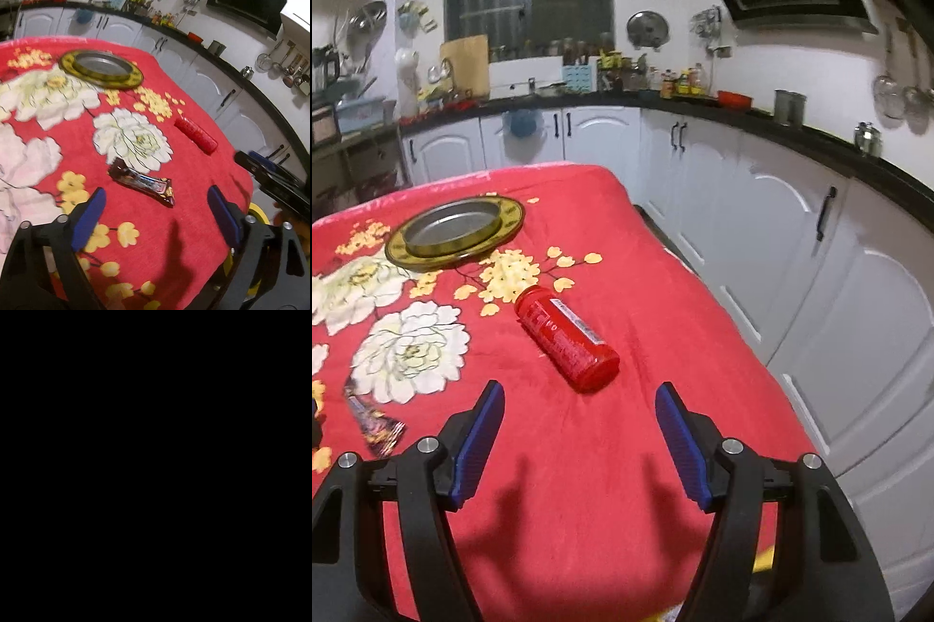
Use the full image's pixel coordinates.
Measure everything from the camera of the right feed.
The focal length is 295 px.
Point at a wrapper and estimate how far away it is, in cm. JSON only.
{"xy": [375, 421], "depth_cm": 15.8}
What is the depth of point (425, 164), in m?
1.231
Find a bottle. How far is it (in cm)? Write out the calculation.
Location: (567, 343)
Opposite edges: (548, 356), (582, 321)
Span in the image = sqrt((582 - 548)^2 + (356 - 321)^2) = 49 px
Actual span ≈ 3.4 cm
Depth = focal length * actual span / span in the image = 295 * 3.4 / 49 = 20.5 cm
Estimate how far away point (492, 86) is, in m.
1.419
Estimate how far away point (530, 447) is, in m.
0.159
